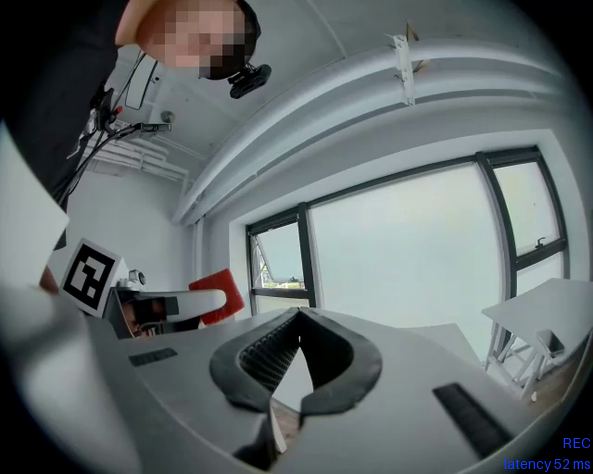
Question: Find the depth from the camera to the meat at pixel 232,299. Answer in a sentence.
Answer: Its depth is about 17 centimeters.

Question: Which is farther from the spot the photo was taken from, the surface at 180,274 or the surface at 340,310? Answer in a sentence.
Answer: The surface at 180,274 is further away.

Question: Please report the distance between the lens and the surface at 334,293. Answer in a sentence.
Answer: That's 118 centimeters.

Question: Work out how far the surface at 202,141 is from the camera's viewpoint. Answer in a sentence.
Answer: I'd say 174 centimeters.

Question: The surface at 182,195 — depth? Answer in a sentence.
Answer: The depth is 171 centimeters.

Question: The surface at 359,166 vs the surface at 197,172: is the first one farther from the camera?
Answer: no

